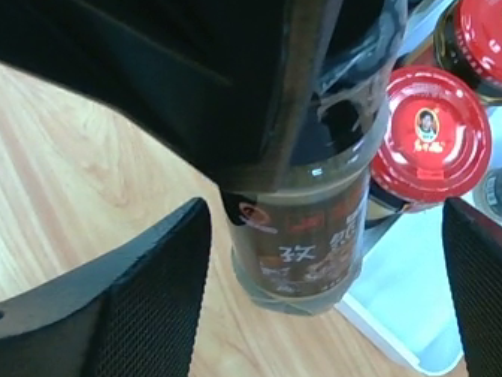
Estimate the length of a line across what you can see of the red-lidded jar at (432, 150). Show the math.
Real span ≈ 6.5 cm
Edge pixels: (420, 208), (449, 75)
Span in pixels = √((449 − 420)² + (208 − 75)²) = 136 px
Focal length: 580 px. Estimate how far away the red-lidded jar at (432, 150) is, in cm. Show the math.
Depth = focal length × real span ÷ span in pixels = 580 × 6.5 ÷ 136 = 27.7 cm
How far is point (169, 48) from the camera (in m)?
0.066
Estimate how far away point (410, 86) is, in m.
0.270
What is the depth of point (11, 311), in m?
0.080
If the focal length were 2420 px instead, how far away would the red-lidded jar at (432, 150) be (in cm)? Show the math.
Depth = focal length × real span ÷ span in pixels = 2420 × 6.5 ÷ 136 = 115.7 cm
